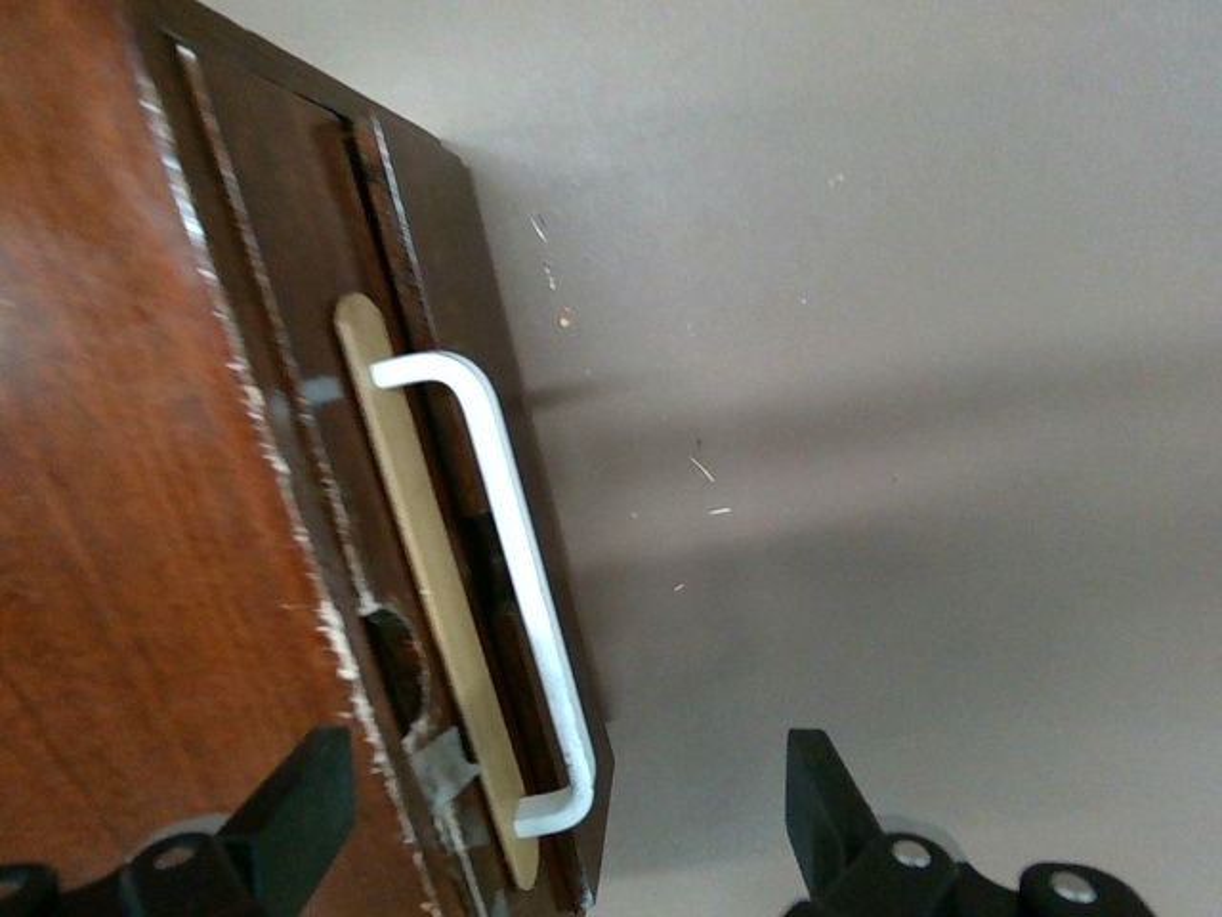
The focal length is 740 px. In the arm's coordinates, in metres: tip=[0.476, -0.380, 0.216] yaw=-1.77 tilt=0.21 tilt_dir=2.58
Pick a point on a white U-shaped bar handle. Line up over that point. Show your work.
White U-shaped bar handle: at (548, 812)
Spot straight below the gripper: (629, 464)
Gap right in the image ≈ -0.017 m
Gap up in the image ≈ -0.069 m
Image right, in the arm's axes = (cos(yaw), sin(yaw)) = (cos(-1.77), sin(-1.77)) = (-0.198, -0.980)
Image up, in the arm's axes = (-sin(yaw), cos(yaw)) = (0.980, -0.198)
Move = gap right · image right + gap up · image up = -0.017 · (-0.198, -0.980) + (-0.069) · (0.980, -0.198) = (-0.064, 0.030) m
New position = tip + move = (0.476, -0.380) + (-0.064, 0.030) = (0.412, -0.350) m
Distance to move = √((-0.064)² + 0.030²) = 0.071 m
Lined up before moving (within 0.02 m)? 0.071 ≥ 0.02, so no
